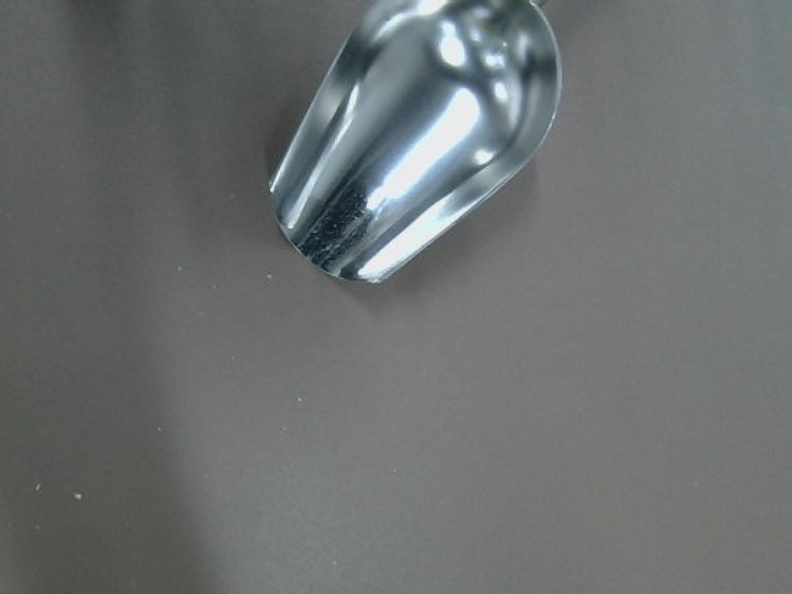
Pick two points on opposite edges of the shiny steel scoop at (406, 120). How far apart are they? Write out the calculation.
True size ≈ 9.6 cm
Edges: (328, 71), (505, 183)
Apparent size = √((505 − 328)² + (183 − 71)²) = 209 px
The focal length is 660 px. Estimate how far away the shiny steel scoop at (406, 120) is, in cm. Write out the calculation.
Distance = focal length × true size ÷ apparent size = 660 × 9.6 ÷ 209 = 30.3 cm
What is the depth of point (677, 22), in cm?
34.5
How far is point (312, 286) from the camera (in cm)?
33.4
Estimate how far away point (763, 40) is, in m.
0.350
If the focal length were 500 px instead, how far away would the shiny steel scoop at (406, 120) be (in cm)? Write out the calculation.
Distance = focal length × true size ÷ apparent size = 500 × 9.6 ÷ 209 = 23.0 cm
